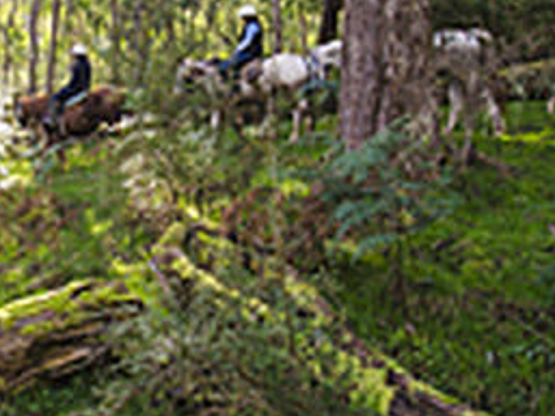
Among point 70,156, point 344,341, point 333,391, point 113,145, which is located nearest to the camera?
point 333,391

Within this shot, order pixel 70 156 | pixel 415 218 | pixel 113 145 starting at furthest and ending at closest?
pixel 70 156, pixel 113 145, pixel 415 218

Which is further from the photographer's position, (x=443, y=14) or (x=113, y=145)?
(x=443, y=14)

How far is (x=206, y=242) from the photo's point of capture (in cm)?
469

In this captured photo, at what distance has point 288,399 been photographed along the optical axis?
8.21 feet

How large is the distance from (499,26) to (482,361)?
313 inches

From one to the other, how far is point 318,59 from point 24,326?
7775mm

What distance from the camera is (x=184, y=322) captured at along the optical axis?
290 centimetres

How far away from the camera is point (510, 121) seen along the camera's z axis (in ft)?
36.4

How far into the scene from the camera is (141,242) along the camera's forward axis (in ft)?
18.2

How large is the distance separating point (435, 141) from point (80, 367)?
297 centimetres

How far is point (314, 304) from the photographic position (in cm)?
354

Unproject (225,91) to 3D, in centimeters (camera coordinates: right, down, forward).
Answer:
(-57, -124, 715)

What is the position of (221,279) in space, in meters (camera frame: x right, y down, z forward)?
(-0.29, 0.33, 3.32)

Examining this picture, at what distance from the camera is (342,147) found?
5.08 meters

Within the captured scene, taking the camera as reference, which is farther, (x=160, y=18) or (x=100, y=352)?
(x=160, y=18)

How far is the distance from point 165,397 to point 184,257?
1.15 metres

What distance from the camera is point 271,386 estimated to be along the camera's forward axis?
2514 mm

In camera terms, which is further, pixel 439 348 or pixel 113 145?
pixel 113 145

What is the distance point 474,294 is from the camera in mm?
4763

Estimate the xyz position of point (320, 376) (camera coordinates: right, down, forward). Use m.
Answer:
(0.13, 0.61, 2.72)

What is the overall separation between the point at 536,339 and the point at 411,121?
4.70ft

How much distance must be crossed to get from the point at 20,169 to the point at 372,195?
15.9 feet
